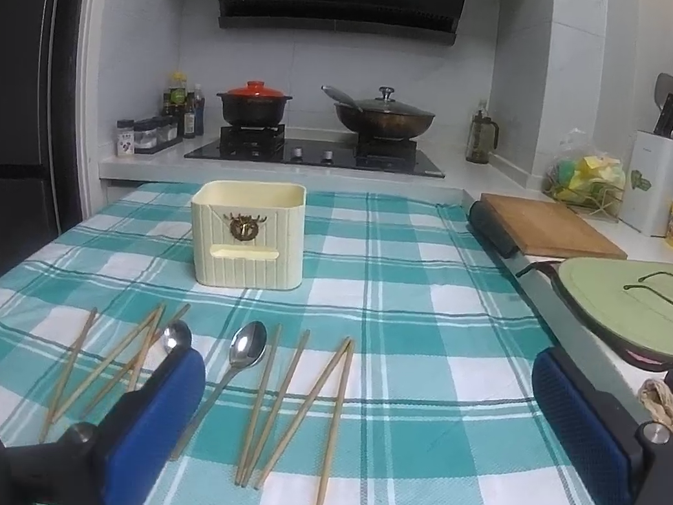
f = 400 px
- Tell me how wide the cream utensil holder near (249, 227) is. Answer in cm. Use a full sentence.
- Side to side, the width of the cream utensil holder near (249, 227) is about 15.7 centimetres.
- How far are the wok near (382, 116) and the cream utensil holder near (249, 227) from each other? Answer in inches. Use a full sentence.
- Measured point to point, the wok near (382, 116) and the cream utensil holder near (249, 227) are 28.0 inches apart.
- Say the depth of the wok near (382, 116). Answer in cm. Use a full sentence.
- From the lens, the wok near (382, 116) is about 111.9 centimetres away.
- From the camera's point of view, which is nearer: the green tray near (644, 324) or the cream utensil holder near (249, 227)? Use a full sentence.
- Between the cream utensil holder near (249, 227) and the green tray near (644, 324), the nearer to the camera turns out to be the green tray.
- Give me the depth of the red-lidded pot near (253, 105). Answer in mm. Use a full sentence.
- The depth of the red-lidded pot near (253, 105) is 1151 millimetres.
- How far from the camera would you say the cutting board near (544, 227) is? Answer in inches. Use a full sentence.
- In camera coordinates, the cutting board near (544, 227) has a depth of 27.4 inches.
